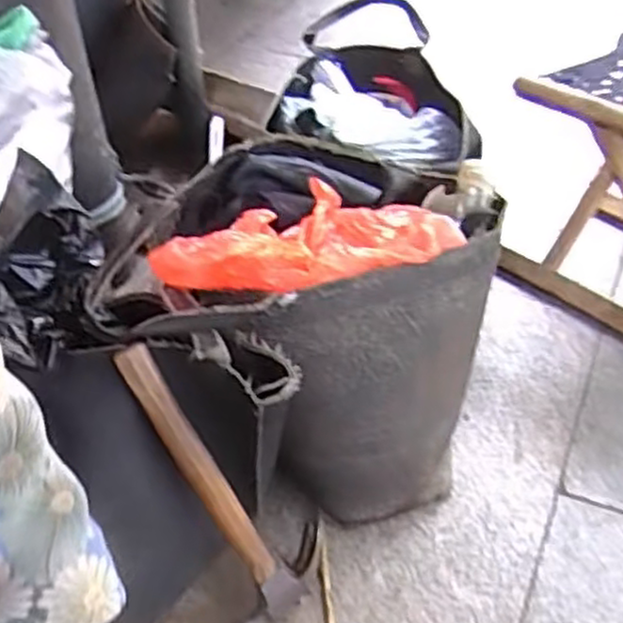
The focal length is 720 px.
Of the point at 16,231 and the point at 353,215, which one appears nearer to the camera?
the point at 16,231

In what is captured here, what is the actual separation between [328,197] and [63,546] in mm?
465

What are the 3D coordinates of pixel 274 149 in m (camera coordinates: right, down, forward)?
(-0.037, -0.164, 0.766)

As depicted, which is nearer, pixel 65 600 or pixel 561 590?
pixel 65 600

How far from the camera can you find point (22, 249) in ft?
1.943

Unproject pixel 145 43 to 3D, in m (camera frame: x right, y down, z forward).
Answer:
(-0.256, -0.412, 1.190)

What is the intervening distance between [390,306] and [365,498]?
0.628 feet

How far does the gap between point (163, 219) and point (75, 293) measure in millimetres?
136

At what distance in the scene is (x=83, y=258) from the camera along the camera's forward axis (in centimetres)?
59.7

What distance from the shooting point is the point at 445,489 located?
72.1cm

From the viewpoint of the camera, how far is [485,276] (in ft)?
2.210

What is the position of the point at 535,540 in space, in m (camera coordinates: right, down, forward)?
(0.219, 0.223, 0.676)

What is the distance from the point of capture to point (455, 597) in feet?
2.091

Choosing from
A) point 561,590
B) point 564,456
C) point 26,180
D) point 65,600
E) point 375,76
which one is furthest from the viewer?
point 375,76

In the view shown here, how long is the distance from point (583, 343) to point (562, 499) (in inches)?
9.63

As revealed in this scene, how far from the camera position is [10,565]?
27.8 cm

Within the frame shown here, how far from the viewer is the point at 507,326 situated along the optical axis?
910 mm

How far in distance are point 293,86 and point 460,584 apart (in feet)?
2.140

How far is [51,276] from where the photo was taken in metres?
0.597

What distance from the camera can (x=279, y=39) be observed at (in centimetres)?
185.1

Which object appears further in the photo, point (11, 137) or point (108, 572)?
point (11, 137)

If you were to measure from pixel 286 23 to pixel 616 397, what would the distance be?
169.2cm

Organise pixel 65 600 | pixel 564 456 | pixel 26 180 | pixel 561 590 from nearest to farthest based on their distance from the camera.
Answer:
pixel 65 600 < pixel 26 180 < pixel 561 590 < pixel 564 456
